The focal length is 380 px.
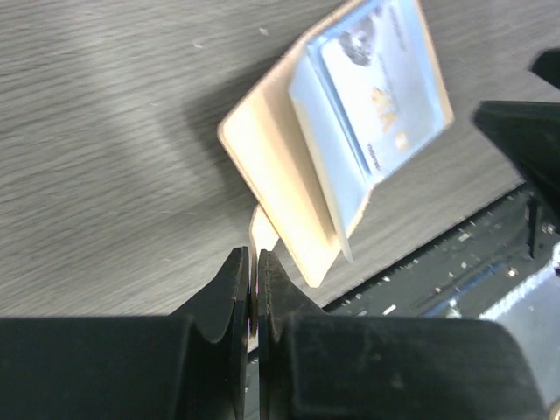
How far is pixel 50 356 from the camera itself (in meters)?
0.030

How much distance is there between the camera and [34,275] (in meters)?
0.155

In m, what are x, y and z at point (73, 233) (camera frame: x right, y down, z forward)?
(-0.090, 0.010, 0.159)

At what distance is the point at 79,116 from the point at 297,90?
0.302 ft

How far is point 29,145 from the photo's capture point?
0.465 ft

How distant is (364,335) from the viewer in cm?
3.3

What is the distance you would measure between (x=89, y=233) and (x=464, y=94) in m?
0.256

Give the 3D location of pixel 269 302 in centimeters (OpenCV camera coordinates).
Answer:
(-0.3, 2.2, 9.0)

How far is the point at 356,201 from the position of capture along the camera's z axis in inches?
7.97

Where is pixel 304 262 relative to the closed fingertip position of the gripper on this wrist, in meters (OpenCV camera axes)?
(0.024, 0.008, 0.041)

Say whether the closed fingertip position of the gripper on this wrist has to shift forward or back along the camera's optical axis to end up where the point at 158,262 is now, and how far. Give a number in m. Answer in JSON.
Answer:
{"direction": "forward", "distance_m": 0.035}

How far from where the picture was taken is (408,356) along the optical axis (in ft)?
0.106

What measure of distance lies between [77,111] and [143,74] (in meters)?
0.031

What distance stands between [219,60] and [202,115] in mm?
26

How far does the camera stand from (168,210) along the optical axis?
179 millimetres

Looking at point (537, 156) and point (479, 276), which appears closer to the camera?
point (537, 156)

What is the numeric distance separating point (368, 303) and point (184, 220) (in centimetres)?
16.0

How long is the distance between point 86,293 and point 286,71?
0.137m

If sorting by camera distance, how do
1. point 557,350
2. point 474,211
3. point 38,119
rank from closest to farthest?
point 38,119 < point 474,211 < point 557,350

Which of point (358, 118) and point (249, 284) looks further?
point (358, 118)

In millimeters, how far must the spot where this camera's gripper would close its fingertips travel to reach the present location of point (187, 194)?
54

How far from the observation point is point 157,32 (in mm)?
155

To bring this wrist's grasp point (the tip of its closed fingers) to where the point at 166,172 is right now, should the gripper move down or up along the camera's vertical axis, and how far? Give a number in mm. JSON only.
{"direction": "up", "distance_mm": 36}

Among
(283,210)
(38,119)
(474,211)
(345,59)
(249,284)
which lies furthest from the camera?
(474,211)

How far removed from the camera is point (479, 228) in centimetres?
33.1

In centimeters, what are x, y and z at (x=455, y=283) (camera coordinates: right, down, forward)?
(15.1, 6.3, 33.5)

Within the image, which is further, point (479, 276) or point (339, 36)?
point (479, 276)
